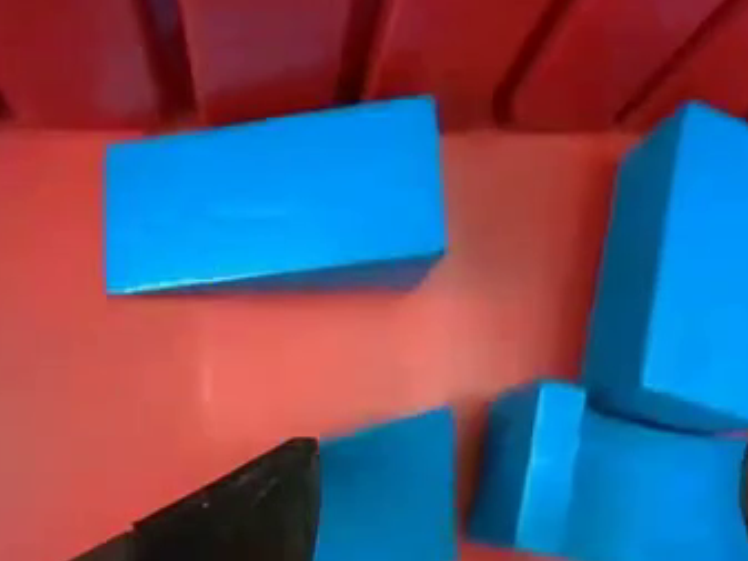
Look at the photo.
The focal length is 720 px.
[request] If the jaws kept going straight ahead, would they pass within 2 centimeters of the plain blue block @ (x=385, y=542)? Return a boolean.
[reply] false
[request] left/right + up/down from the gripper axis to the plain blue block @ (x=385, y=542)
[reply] The gripper should go 0.026 meters left and 0.026 meters down.
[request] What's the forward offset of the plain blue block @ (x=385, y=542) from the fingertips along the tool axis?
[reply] Roughly 0.019 meters ahead of the tips.
